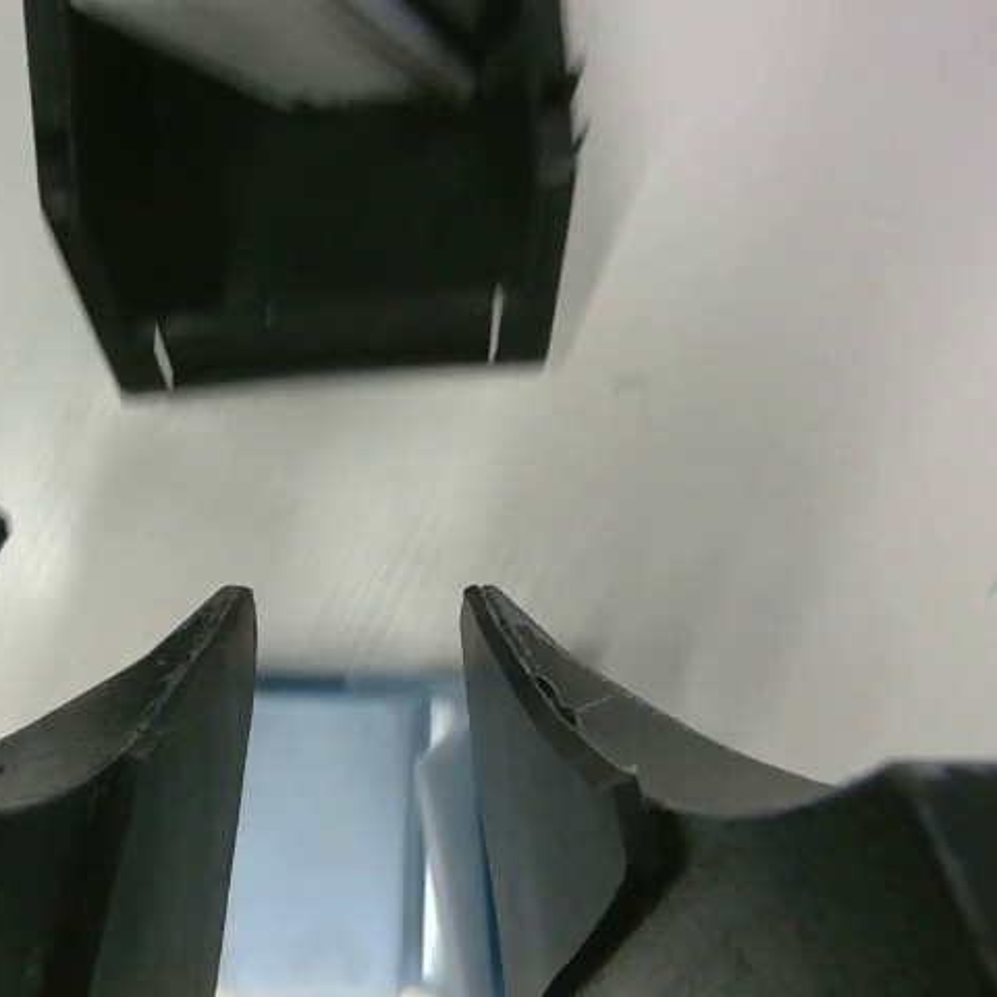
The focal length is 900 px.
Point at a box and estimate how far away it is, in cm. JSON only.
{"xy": [300, 312], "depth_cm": 24.0}
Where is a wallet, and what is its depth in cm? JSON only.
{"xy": [341, 831], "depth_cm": 26.8}
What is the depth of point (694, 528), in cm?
28.1
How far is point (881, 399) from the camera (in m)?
0.28
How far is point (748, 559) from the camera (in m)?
0.28
